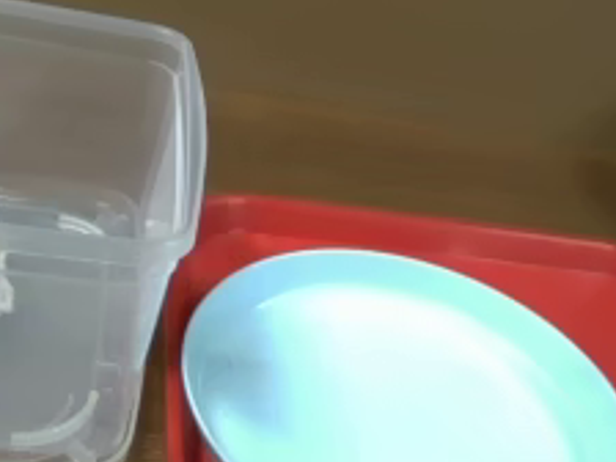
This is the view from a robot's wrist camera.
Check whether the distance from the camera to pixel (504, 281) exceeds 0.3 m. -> Yep.
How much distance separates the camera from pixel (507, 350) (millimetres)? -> 416
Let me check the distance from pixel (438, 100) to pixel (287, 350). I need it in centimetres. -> 31.1
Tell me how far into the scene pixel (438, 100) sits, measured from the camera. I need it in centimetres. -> 64.2
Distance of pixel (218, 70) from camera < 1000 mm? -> Yep.
